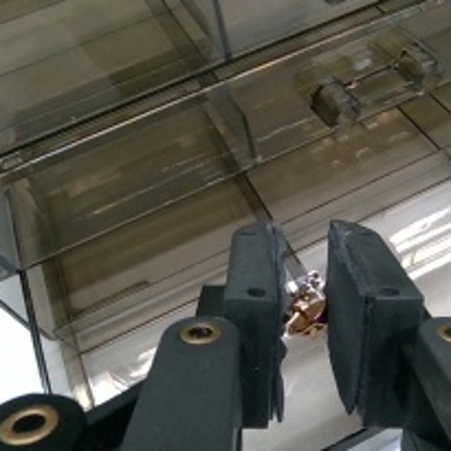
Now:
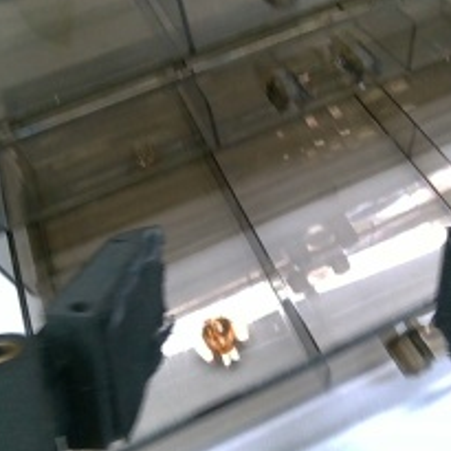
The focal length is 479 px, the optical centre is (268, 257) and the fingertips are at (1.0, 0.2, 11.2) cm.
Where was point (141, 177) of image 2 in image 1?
[167, 202]
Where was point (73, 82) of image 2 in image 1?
[92, 101]
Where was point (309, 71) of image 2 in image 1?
[358, 77]
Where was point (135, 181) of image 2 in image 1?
[160, 207]
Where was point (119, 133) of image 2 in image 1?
[143, 153]
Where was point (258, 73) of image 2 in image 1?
[299, 82]
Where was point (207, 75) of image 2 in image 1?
[242, 86]
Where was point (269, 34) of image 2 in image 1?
[309, 39]
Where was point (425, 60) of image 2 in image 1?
out of view
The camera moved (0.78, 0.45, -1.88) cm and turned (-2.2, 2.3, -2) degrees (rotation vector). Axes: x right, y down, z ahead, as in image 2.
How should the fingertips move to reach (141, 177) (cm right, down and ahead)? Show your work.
Match in image 1: (167, 202)
Lens distortion: small
Without the rotation = (167, 202) rotated by (2.2, -2.3, 2) degrees = (148, 179)
Shift in x = 148 - 141 = 7 px, too small to triangulate
Depth ≈ 15.3 cm
Right of the camera = (x - centre x) * depth / focal length = (141 - 268) * 15.3 / 479 = -4.1 cm
Down from the camera = (y - centre y) * depth / focal length = (177 - 257) * 15.3 / 479 = -2.6 cm
Offset = (right, down, depth) - fingertips = (-4.1, -2.6, 15.3) - (1.0, 0.2, 11.2) = (-5.1, -2.8, 4.1) cm
Between the fingers? no
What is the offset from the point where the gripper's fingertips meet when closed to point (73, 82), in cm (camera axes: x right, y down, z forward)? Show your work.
Match in image 1: (92, 101)
Lens distortion: small
Without the rotation = (92, 101) rotated by (2.2, -2.3, 2) degrees = (73, 71)
Shift in y = 71 - 82 = -11 px
Pixels from centre = 71 - 257 = -186 px
Depth = (focal length * move down - pixels from centre * move ahead) / shift = (479 * 0.45 - (-186) * (-1.88)) / (-11) = (215.55 - 349.68) / (-11) = -134.13 / (-11) = 12.2 cm
Right of the camera = (x - centre x) * depth / focal length = (73 - 268) * 12.2 / 479 = -5.0 cm
Down from the camera = (y - centre y) * depth / focal length = (82 - 257) * 12.2 / 479 = -4.5 cm
Offset = (right, down, depth) - fingertips = (-5.0, -4.5, 12.2) - (1.0, 0.2, 11.2) = (-6.0, -4.7, 1.0) cm
Between the fingers? no
